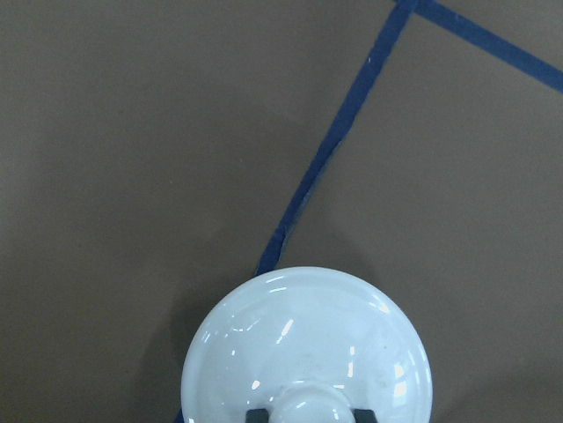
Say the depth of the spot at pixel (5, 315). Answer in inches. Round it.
8 inches.
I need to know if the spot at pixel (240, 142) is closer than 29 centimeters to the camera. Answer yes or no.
Yes.
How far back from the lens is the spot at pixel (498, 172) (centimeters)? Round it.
20 centimeters.
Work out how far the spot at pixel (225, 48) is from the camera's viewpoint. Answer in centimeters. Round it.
20 centimeters.
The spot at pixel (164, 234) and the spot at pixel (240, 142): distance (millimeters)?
59 millimeters.
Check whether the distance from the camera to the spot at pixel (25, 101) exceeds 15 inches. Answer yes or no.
No.
